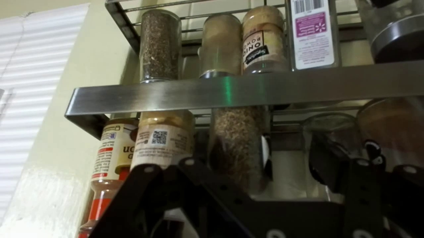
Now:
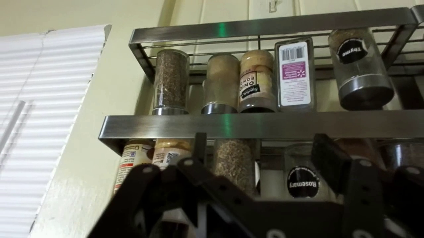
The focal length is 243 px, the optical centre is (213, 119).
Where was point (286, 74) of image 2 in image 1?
[300, 30]
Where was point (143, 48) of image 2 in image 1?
[125, 11]
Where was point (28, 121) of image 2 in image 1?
[8, 111]
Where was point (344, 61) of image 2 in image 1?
[377, 5]
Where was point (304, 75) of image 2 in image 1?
[324, 29]
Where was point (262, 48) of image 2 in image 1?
[269, 4]
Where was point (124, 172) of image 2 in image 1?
[102, 158]
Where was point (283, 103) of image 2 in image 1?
[298, 67]
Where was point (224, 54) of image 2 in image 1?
[222, 14]
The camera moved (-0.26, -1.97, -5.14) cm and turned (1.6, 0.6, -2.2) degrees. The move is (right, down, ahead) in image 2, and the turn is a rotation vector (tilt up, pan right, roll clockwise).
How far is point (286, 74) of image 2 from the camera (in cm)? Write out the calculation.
Same point in image 1: (300, 30)
Lens distortion: small
Without the rotation = (300, 30) rotated by (-1.6, -0.6, 2.2) degrees = (300, 41)
Parallax in y = 41 - 74 = -33 px
Pixels from centre = 41 - 119 = -78 px
Depth = (focal length * move down - pixels from centre * move ahead) / parallax = (243 * (-1.97) - (-78) * (-5.14)) / (-33) = (-478.71 - 400.92) / (-33) = -879.63 / (-33) = 26.7 cm
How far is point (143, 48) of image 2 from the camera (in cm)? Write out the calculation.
Same point in image 1: (125, 11)
Lens distortion: small
Without the rotation = (125, 11) rotated by (-1.6, -0.6, 2.2) degrees = (127, 15)
Parallax in y = 15 - 48 = -33 px
Pixels from centre = 15 - 119 = -104 px
Depth = (focal length * move down - pixels from centre * move ahead) / parallax = (243 * (-1.97) - (-104) * (-5.14)) / (-33) = (-478.71 - 534.56) / (-33) = -1013.27 / (-33) = 30.7 cm
